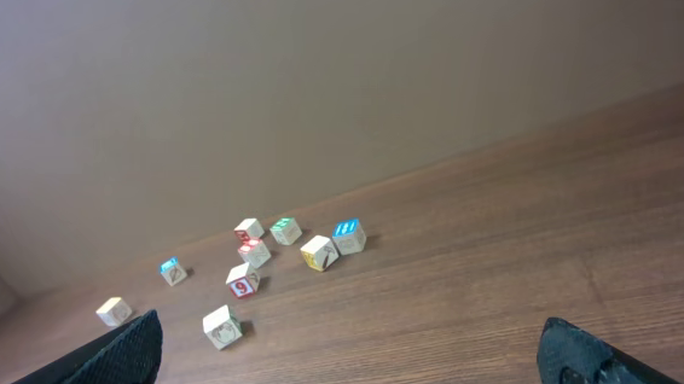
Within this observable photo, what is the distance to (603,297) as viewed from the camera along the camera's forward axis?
0.950 feet

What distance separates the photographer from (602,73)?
0.524m

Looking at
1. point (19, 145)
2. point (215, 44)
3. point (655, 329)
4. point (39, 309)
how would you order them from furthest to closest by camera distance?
point (39, 309) → point (19, 145) → point (215, 44) → point (655, 329)

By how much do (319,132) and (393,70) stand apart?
0.149 meters

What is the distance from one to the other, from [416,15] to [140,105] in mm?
459

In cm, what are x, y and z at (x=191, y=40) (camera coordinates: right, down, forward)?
(-22.4, -22.6, 58.6)

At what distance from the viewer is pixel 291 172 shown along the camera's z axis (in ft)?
2.187

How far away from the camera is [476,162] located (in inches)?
22.27

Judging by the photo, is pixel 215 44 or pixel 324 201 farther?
pixel 324 201

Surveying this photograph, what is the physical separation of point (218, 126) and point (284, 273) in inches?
11.06

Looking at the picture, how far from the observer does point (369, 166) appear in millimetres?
641

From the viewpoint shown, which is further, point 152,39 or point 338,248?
point 152,39

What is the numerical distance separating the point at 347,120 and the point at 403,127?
8.6 centimetres

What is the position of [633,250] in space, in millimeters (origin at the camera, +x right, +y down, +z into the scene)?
(241, 48, 315)

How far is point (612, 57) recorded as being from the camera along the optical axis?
512mm

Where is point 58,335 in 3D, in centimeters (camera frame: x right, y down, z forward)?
(-46.8, 23.7, 65.2)

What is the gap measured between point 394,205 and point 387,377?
279mm

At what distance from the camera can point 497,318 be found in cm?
31.5

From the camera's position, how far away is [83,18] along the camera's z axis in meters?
0.593

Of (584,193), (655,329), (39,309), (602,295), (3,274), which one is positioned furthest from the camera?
(3,274)

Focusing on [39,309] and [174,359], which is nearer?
[174,359]

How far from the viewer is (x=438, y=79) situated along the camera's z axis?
560 millimetres

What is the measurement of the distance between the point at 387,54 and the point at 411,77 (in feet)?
0.157
